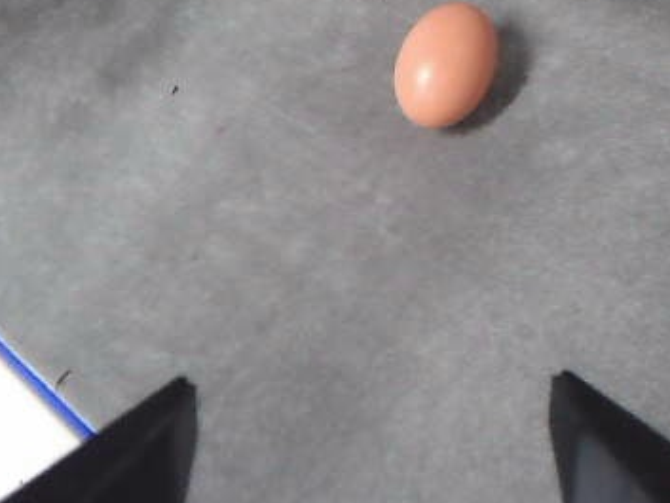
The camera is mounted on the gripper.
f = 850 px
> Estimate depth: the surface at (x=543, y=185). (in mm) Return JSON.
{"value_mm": 357}
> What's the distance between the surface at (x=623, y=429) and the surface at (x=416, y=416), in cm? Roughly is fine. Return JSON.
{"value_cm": 24}
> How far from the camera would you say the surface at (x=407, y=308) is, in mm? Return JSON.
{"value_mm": 361}
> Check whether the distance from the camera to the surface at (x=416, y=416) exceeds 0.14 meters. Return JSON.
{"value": true}
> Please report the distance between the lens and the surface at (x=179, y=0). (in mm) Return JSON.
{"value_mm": 486}
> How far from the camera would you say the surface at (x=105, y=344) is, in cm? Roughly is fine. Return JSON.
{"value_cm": 41}
